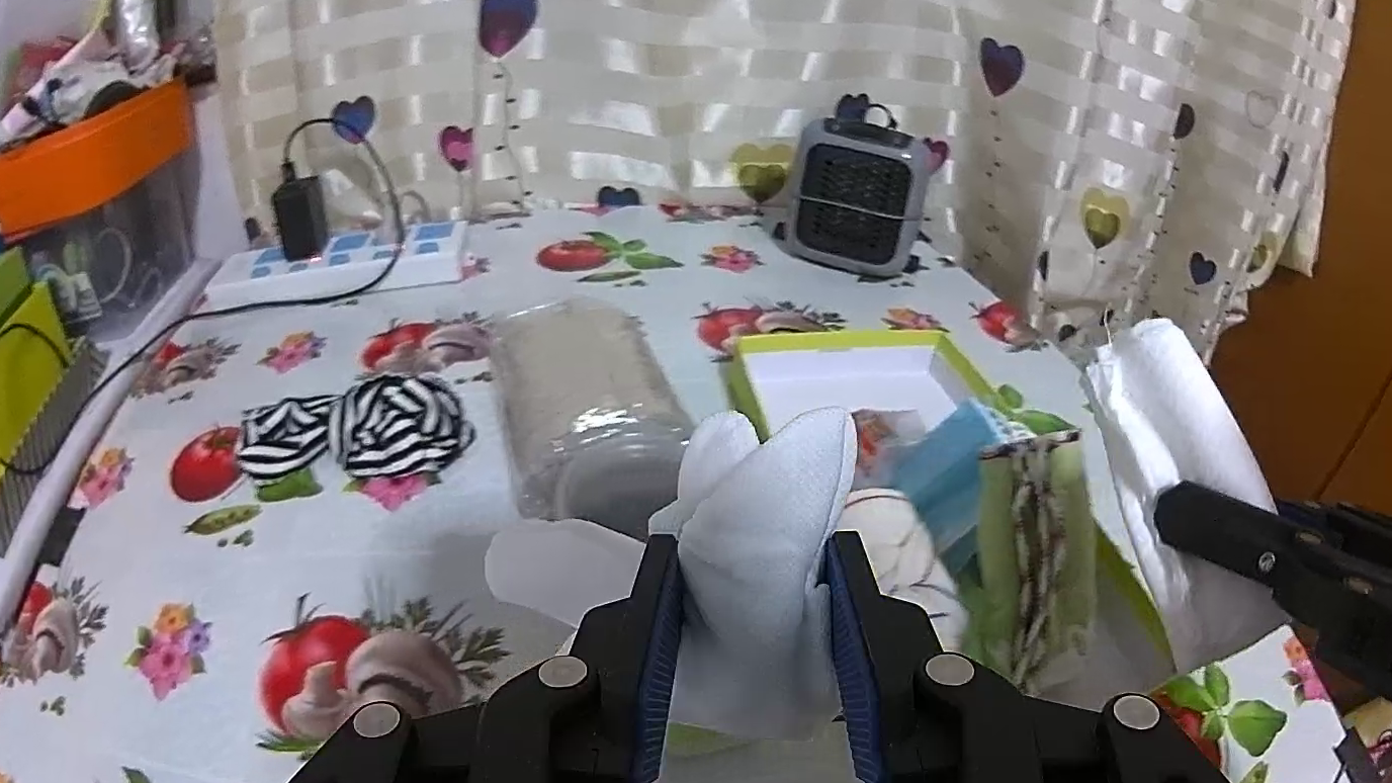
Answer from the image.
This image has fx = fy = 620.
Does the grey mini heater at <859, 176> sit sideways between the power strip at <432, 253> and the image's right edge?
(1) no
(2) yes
(2) yes
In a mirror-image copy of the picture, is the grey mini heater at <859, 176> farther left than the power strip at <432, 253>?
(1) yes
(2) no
(1) yes
